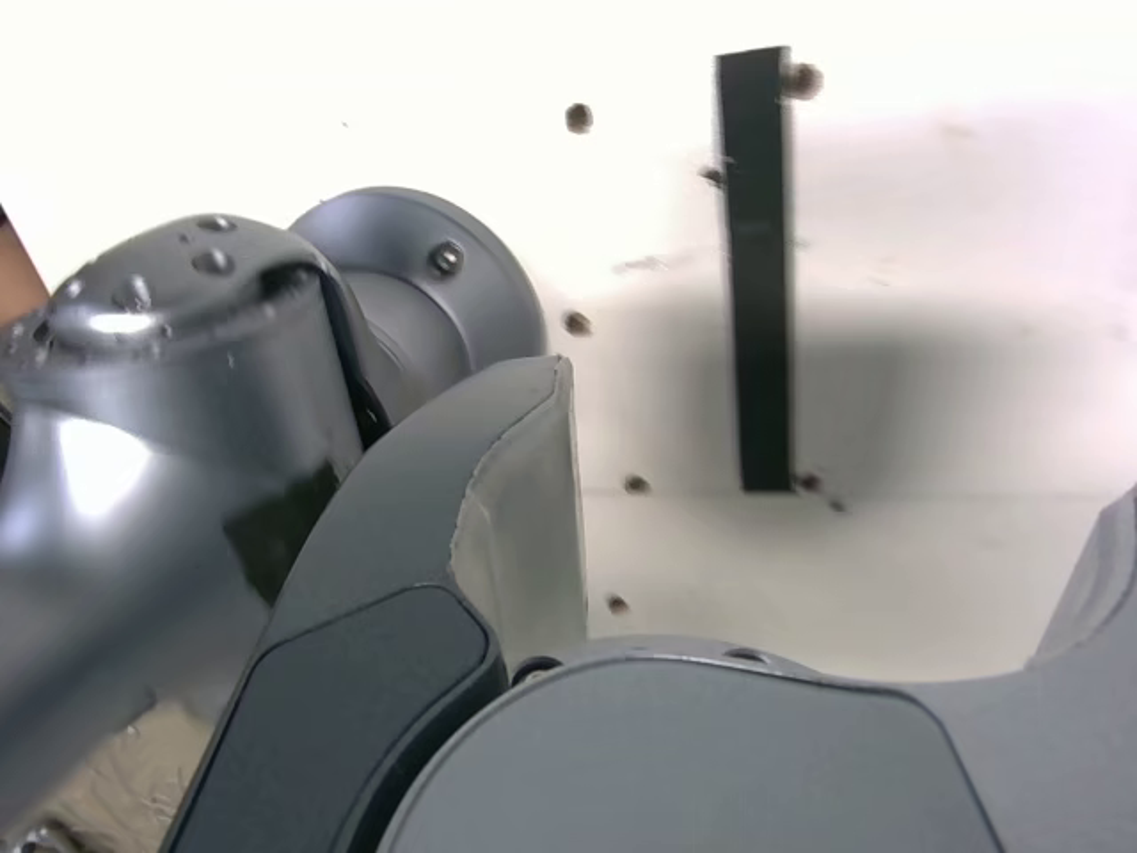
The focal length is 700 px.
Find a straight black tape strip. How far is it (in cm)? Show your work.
Position in the image: (759, 274)
Endpoints: (753, 50), (758, 491)
Size in pixels = √((758 − 753)² + (491 − 50)²) = 441 px
Real size ≈ 14.8 cm
Depth = focal length × real size ÷ size in pixels = 700 × 14.8 ÷ 441 = 23.5 cm
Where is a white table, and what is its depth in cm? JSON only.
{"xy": [960, 597], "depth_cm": 26.8}
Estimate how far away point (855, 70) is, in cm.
18.6
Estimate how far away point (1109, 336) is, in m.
0.21
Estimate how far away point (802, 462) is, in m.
0.25
